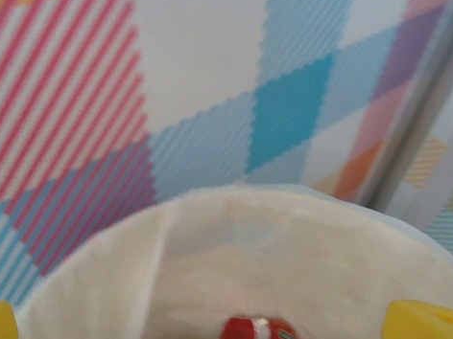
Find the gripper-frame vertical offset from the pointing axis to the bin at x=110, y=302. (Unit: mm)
106 millimetres down

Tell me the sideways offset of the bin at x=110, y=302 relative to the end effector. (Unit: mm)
55 millimetres to the left

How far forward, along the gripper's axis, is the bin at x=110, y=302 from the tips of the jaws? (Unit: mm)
115 millimetres

